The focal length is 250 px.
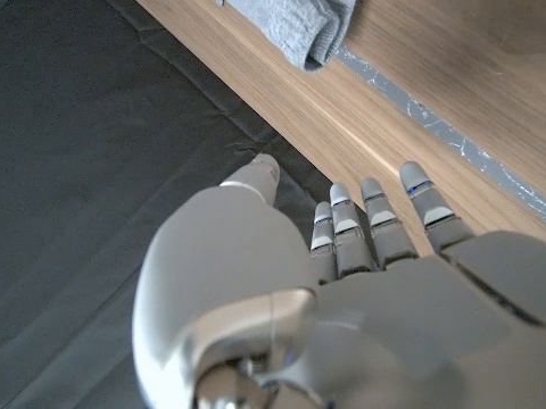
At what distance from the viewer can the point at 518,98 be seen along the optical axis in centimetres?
16.1

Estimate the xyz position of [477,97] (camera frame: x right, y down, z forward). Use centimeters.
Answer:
(14.7, -7.0, 18.0)

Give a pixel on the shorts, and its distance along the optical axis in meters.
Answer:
[299, 26], 0.187 meters

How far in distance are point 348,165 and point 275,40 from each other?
22.9cm

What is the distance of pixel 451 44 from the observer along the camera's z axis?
17.1 cm

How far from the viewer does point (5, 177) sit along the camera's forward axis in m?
0.548

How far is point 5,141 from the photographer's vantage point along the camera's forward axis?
1.872ft

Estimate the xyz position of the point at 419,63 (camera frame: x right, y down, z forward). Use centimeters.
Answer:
(11.3, -10.0, 19.6)

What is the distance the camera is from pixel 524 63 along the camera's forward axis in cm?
14.7

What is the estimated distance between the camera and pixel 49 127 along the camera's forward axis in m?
0.567

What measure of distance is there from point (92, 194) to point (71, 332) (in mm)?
238

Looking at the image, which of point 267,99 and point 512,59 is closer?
point 512,59

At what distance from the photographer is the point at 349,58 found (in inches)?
9.73

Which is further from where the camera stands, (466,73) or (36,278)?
(36,278)

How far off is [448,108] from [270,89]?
279 millimetres

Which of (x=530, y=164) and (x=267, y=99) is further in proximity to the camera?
(x=267, y=99)

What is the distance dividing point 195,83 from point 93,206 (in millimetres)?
313

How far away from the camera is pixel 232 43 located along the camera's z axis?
1.341 feet
